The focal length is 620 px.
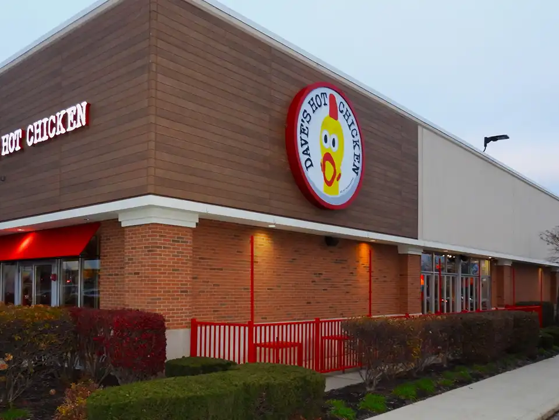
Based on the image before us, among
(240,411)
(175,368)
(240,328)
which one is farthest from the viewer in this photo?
(240,328)

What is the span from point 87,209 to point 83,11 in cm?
435

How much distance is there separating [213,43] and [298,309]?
7155mm

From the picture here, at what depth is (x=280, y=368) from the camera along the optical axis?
28.2 feet

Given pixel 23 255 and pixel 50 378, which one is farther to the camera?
pixel 23 255

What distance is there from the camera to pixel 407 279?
20879 millimetres

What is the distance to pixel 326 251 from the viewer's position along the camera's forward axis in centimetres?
1755

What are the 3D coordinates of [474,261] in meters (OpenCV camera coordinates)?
(8.57, 2.27, 27.54)

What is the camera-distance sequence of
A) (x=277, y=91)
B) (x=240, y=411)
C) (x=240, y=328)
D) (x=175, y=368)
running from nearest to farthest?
(x=240, y=411) < (x=175, y=368) < (x=240, y=328) < (x=277, y=91)

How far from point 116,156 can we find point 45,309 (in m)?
3.52

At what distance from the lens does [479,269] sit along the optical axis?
28.1 meters

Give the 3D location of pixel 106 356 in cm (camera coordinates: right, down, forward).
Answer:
(-289, 244, 1038)

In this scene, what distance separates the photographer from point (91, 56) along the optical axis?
13.1m

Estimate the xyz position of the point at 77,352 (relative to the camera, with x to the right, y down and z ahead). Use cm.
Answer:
(-351, 246, 1075)

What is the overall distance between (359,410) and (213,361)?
2441 millimetres

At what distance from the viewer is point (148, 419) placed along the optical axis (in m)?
6.37

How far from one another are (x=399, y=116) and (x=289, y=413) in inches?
556

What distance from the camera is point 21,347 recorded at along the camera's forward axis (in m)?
9.05

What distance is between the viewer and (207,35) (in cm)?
1286

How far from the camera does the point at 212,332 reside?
12.4 metres

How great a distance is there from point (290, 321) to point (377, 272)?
487 centimetres

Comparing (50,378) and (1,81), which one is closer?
(50,378)

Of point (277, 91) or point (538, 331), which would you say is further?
point (538, 331)
